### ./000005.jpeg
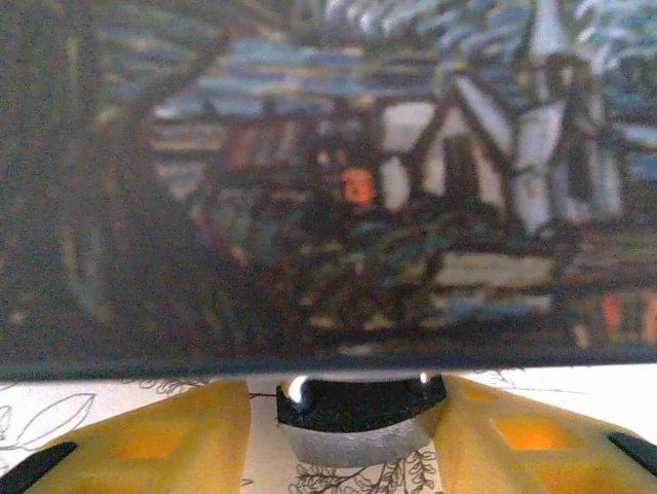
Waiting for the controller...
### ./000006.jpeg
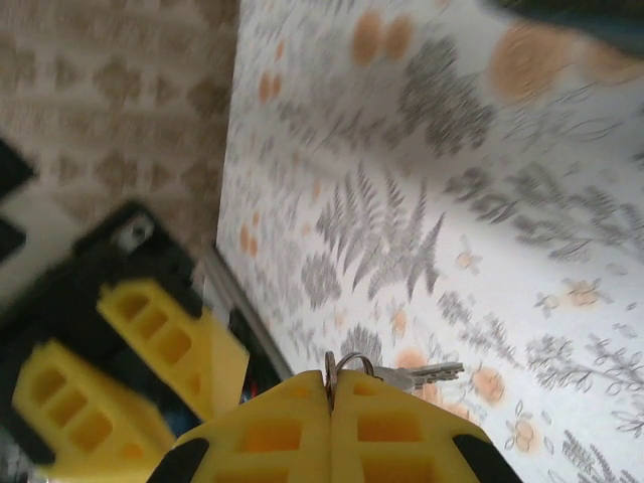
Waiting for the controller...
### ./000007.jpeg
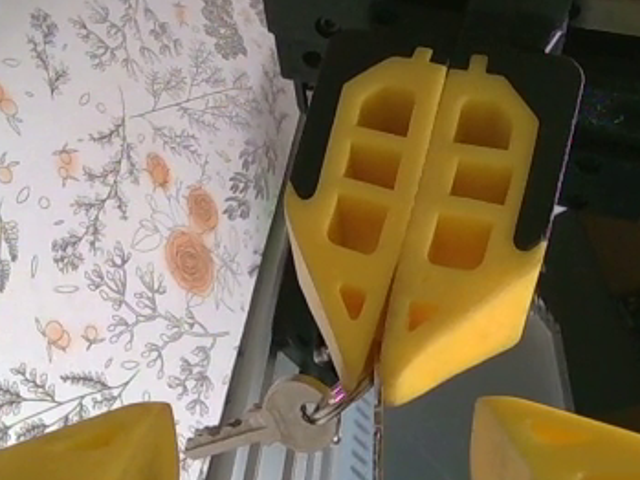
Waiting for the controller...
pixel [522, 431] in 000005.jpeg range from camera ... 0.07 metres
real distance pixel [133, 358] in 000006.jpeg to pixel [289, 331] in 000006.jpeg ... 0.26 metres
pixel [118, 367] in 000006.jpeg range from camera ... 0.17 metres
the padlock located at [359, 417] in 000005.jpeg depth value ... 0.07 metres
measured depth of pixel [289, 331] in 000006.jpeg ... 0.42 metres
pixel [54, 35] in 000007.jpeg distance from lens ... 0.37 metres
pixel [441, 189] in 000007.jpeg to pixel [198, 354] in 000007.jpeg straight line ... 0.28 metres
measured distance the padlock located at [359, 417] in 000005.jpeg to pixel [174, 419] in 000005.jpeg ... 0.03 metres
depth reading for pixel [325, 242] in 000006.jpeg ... 0.35 metres
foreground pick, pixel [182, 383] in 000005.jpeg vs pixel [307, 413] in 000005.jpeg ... pixel [307, 413] in 000005.jpeg
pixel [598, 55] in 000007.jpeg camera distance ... 0.17 metres
